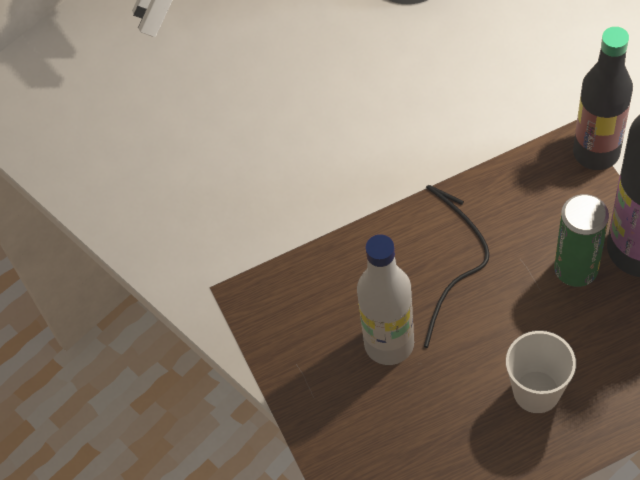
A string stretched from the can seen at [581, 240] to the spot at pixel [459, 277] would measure 0.2 meters.
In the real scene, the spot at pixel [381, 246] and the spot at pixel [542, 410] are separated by 0.3 meters, point to point.
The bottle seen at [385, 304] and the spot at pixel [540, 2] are 0.6 meters apart.
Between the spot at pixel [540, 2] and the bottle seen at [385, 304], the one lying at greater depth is the spot at pixel [540, 2].
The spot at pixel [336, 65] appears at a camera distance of 1.8 meters.
